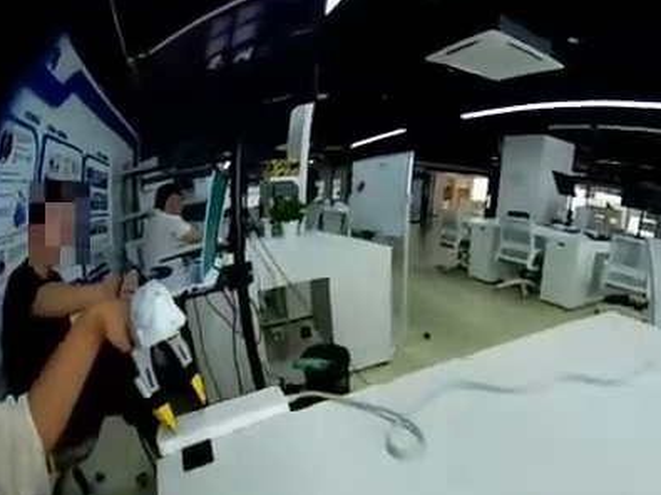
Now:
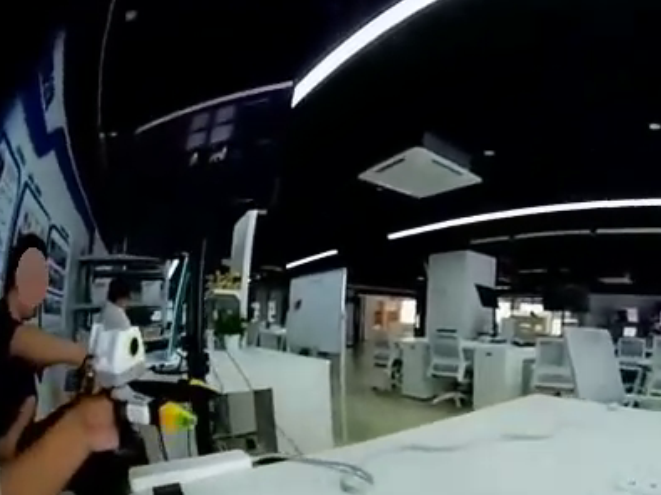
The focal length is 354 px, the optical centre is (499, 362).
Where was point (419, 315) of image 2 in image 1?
[490, 195]
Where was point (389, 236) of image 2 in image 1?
[462, 116]
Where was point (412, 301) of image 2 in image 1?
[484, 180]
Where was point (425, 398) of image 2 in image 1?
[491, 282]
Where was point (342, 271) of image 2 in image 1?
[408, 155]
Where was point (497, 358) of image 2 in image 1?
[569, 250]
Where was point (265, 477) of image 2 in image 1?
[304, 425]
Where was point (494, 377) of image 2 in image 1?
[564, 268]
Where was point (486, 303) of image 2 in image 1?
[562, 190]
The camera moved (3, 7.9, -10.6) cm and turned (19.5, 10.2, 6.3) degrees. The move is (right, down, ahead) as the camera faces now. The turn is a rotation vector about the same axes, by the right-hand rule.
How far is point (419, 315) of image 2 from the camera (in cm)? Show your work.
Match in image 1: (490, 195)
Lens distortion: too large to triangulate
Depth ≈ 522.1 cm
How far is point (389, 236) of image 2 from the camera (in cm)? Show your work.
Match in image 1: (462, 116)
Lens distortion: too large to triangulate
Depth ≈ 470.8 cm
